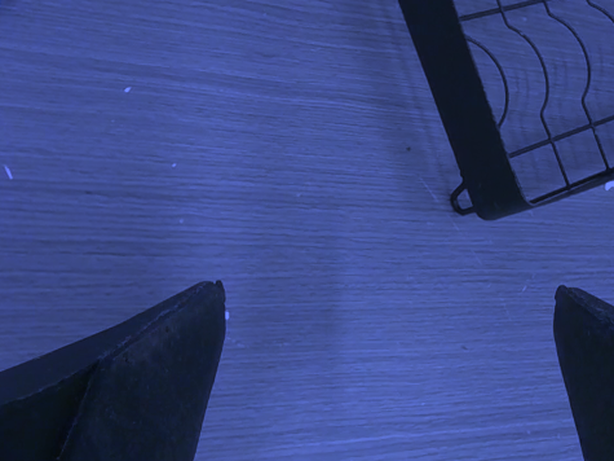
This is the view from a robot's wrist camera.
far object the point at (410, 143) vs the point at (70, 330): The point at (410, 143)
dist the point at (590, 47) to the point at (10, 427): 39.4 cm
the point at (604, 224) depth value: 36.5 cm
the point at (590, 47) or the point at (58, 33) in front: The point at (58, 33)
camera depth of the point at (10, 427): 7.4 cm
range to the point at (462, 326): 33.5 cm
